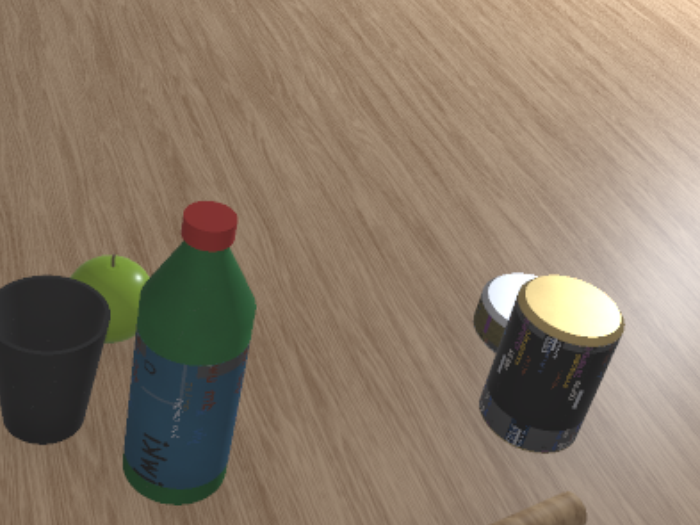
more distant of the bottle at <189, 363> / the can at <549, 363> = The can
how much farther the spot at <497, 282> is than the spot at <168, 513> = 0.210 m
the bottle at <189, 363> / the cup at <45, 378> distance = 0.103 m
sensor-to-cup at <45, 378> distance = 0.623 m
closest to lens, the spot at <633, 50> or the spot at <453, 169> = The spot at <453, 169>
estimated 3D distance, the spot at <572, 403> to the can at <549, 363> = 0.039 m
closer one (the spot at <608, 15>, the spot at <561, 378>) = The spot at <561, 378>
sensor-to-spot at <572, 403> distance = 0.723 m
